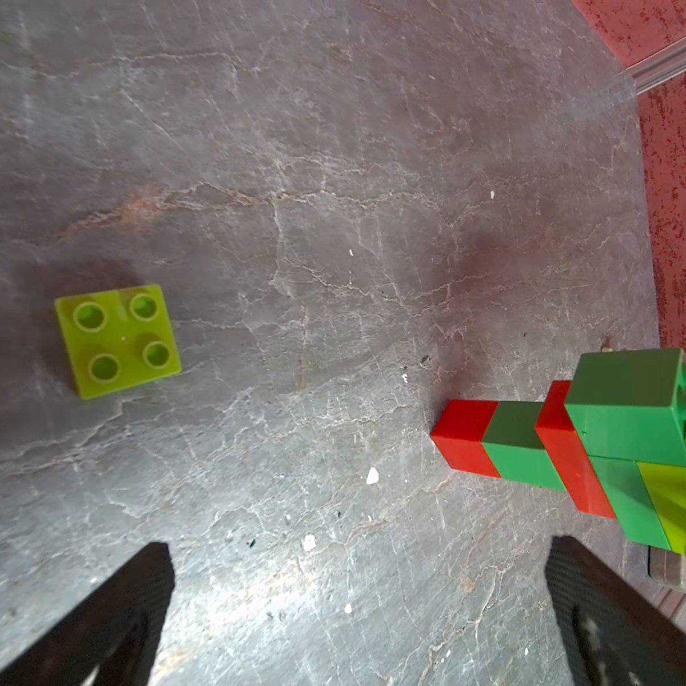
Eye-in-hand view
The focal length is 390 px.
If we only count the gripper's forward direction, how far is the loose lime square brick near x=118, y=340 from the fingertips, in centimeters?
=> ~5.4 cm
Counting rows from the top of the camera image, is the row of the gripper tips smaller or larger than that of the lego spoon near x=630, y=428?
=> larger
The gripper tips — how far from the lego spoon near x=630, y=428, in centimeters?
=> ~12.6 cm
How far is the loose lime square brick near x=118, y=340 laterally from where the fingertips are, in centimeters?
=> left: 8.2 cm
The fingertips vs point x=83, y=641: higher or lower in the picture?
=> higher
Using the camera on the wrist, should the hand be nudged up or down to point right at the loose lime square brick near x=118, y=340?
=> up
